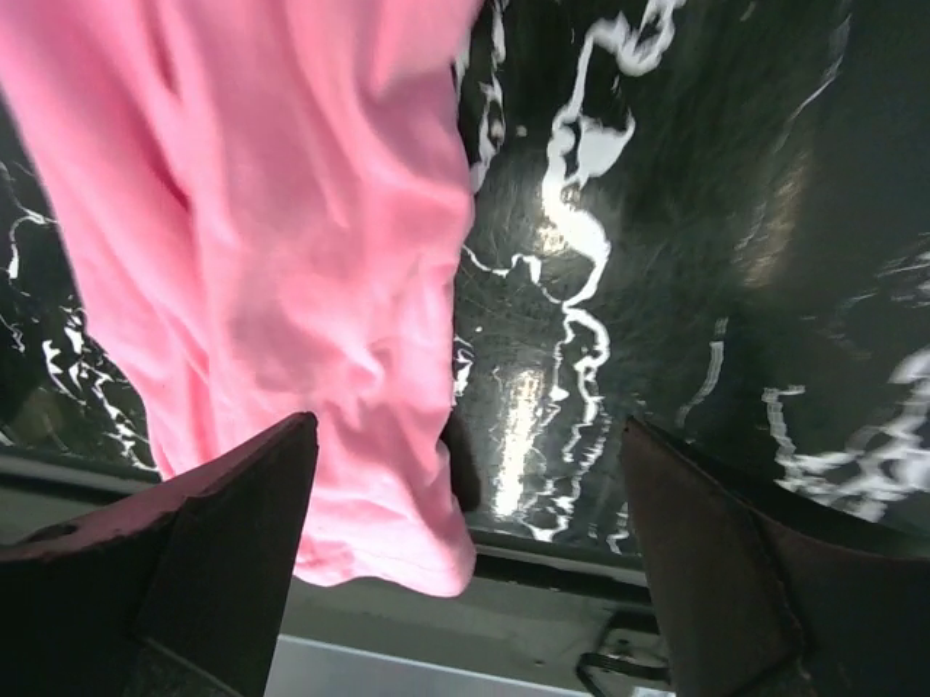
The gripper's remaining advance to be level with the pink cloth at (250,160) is 6cm.
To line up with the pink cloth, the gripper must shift left.
